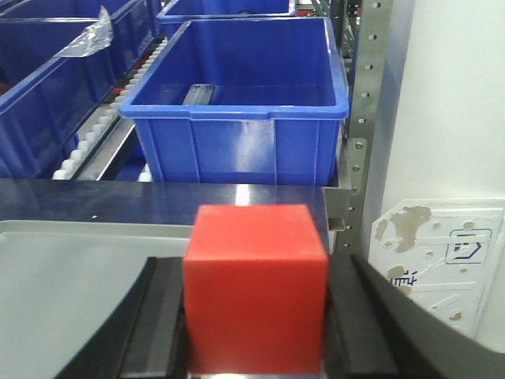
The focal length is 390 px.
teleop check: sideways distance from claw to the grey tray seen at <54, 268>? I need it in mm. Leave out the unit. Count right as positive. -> -233
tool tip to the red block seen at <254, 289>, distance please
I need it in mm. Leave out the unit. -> 29
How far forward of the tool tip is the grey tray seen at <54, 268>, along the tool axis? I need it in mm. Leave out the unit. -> 305
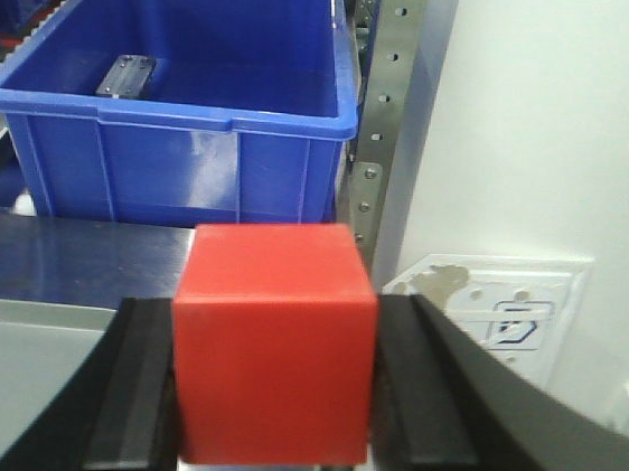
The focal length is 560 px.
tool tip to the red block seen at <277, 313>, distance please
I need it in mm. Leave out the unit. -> 31
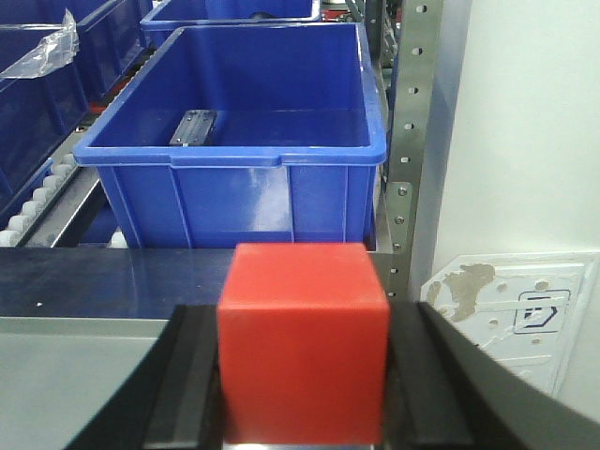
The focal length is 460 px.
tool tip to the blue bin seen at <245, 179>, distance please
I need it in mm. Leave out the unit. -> 402
